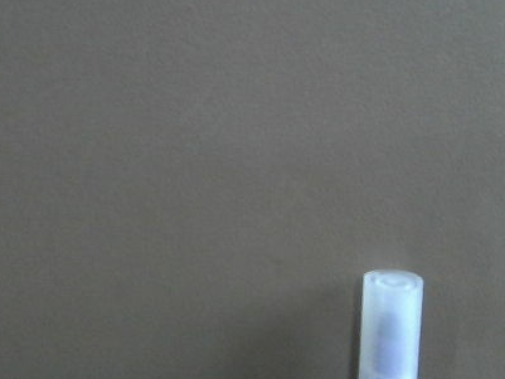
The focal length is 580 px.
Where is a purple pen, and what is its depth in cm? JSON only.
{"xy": [393, 292], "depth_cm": 15.1}
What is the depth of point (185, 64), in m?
0.152
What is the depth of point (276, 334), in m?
0.162
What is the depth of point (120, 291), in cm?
15.9
